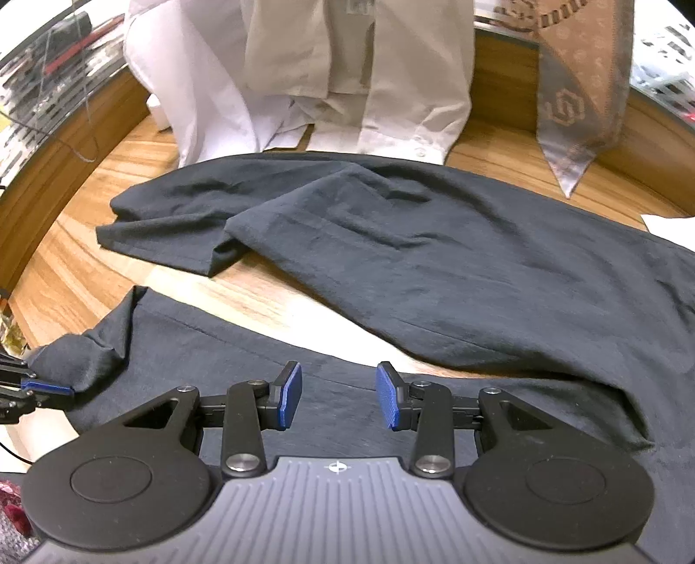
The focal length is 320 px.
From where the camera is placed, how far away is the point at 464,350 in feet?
0.789

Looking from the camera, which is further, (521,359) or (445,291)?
(445,291)

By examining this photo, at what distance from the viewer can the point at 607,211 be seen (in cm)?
28.7

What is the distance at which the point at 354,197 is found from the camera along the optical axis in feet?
0.986

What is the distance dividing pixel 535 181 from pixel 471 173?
0.088 meters

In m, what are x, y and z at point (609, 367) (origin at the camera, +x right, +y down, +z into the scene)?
(0.231, 0.062, 0.201)

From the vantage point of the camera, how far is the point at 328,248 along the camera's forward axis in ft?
0.952

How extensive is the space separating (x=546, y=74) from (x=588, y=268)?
0.803ft

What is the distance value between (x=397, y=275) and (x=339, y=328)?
2.74 inches

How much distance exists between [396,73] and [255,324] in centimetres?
31.3

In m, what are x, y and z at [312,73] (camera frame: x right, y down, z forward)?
(-0.031, -0.279, 0.345)

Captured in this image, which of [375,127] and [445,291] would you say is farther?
[375,127]

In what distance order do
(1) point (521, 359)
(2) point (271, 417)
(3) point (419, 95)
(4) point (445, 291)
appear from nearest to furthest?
(2) point (271, 417) → (1) point (521, 359) → (4) point (445, 291) → (3) point (419, 95)

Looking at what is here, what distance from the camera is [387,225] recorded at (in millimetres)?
305

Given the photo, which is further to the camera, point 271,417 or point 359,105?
point 359,105

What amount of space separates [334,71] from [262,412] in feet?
1.332

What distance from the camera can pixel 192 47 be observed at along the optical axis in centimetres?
30.5

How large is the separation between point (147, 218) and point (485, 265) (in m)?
0.396

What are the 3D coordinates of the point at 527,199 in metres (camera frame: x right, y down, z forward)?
(0.203, -0.102, 0.298)

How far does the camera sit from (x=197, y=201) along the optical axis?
363 millimetres

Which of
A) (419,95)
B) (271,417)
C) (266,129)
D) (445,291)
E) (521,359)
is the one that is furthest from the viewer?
(266,129)

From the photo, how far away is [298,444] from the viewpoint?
0.228m

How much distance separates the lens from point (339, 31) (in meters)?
0.293
